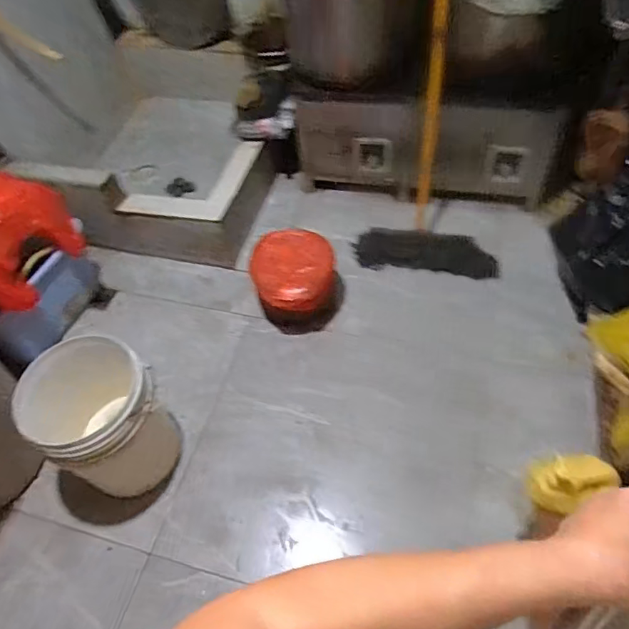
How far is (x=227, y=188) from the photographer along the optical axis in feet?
7.09

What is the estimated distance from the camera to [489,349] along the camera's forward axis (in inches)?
67.53

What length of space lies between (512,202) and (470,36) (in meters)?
0.62

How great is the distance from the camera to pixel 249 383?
1.72 meters

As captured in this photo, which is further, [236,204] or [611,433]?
[236,204]

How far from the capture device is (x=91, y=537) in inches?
56.53

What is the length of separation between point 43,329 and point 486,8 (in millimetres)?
1943

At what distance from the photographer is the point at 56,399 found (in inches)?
54.35

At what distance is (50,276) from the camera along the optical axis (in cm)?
189.5

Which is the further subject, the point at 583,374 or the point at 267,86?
the point at 267,86

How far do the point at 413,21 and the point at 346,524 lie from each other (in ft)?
6.04

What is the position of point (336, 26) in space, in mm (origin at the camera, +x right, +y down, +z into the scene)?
(92, -1176, 2058)

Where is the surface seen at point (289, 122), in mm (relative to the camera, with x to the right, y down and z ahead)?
(-116, -878, 2306)

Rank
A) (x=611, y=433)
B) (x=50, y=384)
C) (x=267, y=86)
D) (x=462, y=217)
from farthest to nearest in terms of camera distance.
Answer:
(x=267, y=86)
(x=462, y=217)
(x=50, y=384)
(x=611, y=433)

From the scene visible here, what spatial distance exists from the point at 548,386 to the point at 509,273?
41.7 centimetres

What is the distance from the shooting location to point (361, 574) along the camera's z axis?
344 millimetres

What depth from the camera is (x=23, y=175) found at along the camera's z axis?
6.340ft

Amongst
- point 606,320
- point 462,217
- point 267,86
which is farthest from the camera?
point 267,86

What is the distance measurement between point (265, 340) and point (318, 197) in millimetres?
948

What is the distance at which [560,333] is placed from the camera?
5.578 feet

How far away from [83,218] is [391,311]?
1.30 metres

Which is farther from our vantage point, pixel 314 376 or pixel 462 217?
pixel 462 217

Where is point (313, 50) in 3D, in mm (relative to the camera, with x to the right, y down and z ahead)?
(-5, -1144, 2186)
